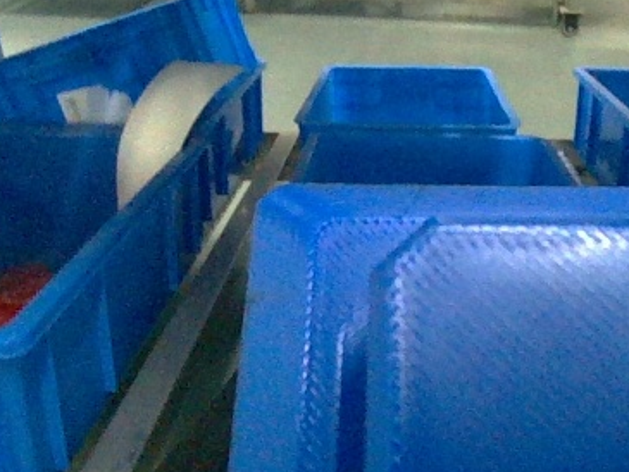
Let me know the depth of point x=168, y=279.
Approximately 0.850 metres
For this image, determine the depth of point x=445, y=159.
Approximately 0.944 metres
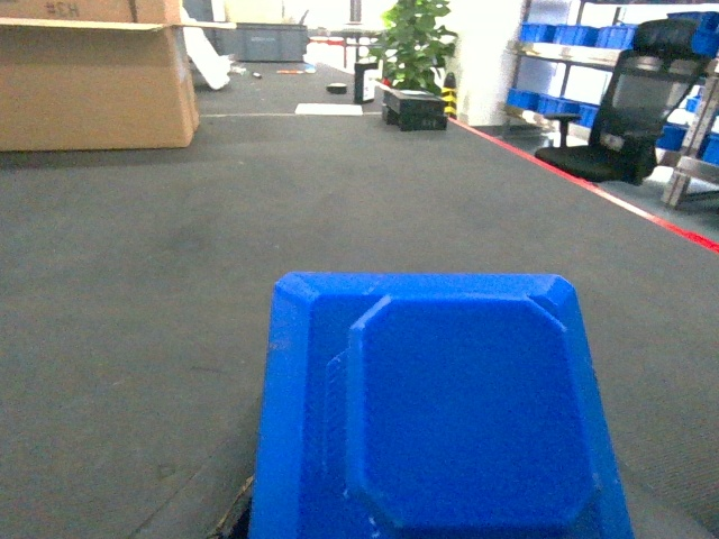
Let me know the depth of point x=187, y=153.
Approximately 0.995 metres
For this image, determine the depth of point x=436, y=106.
Approximately 1.230 metres
